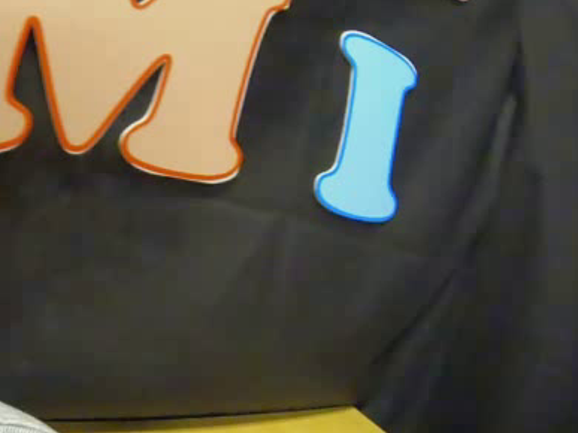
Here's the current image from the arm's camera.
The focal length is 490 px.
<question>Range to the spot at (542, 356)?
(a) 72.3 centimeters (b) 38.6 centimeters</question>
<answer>a</answer>
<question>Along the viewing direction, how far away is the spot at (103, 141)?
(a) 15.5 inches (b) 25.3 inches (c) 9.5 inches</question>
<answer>a</answer>
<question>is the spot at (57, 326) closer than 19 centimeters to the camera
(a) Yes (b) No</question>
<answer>b</answer>
